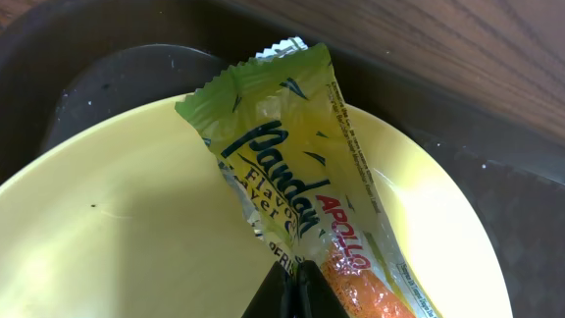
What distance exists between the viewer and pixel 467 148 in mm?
147

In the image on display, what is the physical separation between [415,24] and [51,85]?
149mm

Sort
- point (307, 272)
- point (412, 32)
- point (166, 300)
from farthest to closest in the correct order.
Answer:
point (412, 32), point (166, 300), point (307, 272)

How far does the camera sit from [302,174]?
92mm

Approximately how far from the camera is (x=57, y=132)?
99 mm

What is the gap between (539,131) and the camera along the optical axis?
167 millimetres

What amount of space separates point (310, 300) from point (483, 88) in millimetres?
147

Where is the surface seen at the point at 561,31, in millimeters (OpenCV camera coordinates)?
(165, -75, 183)

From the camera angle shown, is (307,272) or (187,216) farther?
(187,216)

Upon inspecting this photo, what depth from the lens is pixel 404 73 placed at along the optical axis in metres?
0.143

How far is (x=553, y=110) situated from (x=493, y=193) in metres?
0.070

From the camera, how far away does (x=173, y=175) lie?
103 millimetres

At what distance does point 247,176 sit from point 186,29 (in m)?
0.061

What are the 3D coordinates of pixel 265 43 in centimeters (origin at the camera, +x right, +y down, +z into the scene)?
(-0.7, -4.4, 12.3)

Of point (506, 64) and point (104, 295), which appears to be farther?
point (506, 64)

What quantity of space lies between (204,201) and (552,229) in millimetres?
178

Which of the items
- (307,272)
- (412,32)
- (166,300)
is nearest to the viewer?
(307,272)

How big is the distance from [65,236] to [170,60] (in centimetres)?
6.4

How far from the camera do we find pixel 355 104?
0.447 feet

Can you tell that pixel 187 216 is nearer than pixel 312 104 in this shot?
No

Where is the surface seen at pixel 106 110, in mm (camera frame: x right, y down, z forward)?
(-57, -16, 104)

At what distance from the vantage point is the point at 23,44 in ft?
0.312

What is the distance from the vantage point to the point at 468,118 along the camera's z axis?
0.470 feet
